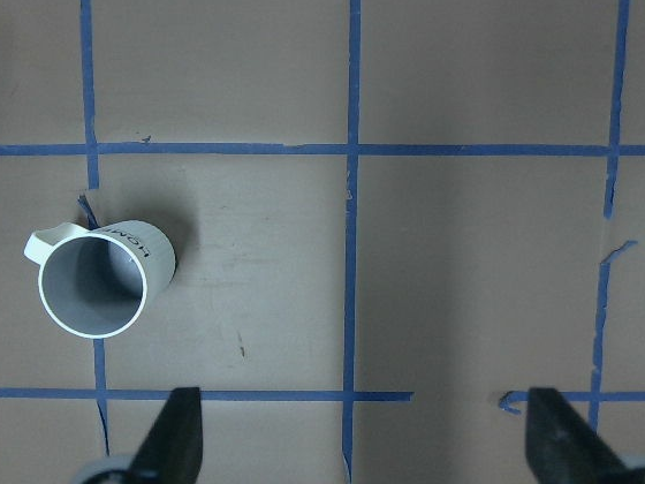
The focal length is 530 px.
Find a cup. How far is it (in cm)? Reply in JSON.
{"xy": [101, 273], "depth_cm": 49.9}
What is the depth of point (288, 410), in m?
0.52
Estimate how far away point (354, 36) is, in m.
0.48
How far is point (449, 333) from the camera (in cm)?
51.2
